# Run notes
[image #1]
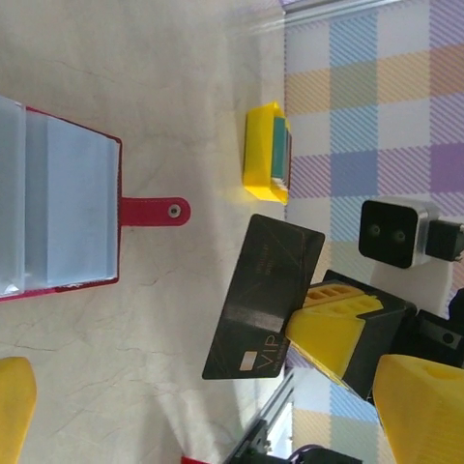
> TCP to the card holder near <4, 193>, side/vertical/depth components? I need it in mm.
Left by 96 mm; up by 9 mm; forward by 105 mm
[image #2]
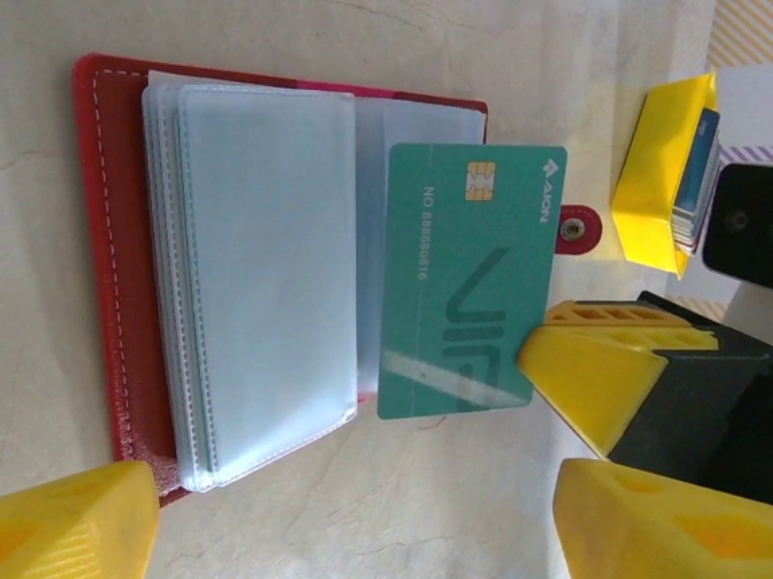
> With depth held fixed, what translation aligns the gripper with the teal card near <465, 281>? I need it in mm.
Right by 34 mm; up by 5 mm
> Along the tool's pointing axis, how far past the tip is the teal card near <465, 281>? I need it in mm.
76 mm
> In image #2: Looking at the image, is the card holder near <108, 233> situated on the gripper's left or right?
Left
